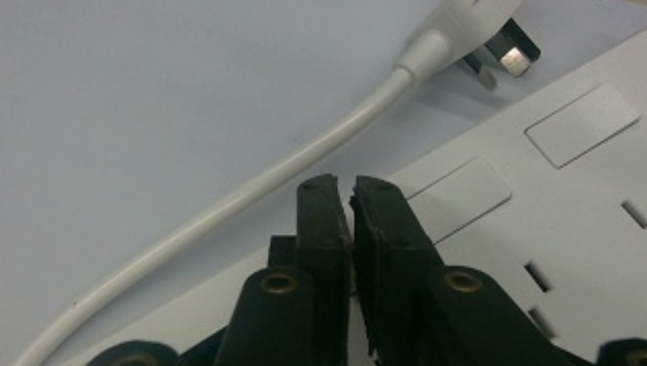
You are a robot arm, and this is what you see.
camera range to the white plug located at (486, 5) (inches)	5.1
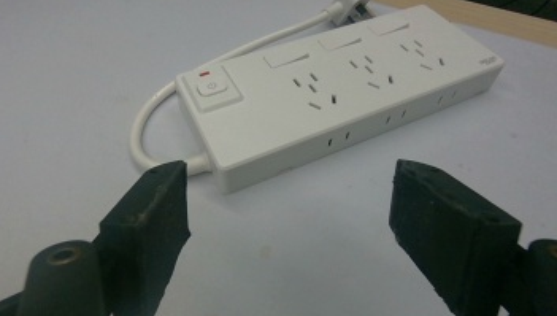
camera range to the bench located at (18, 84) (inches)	9.7
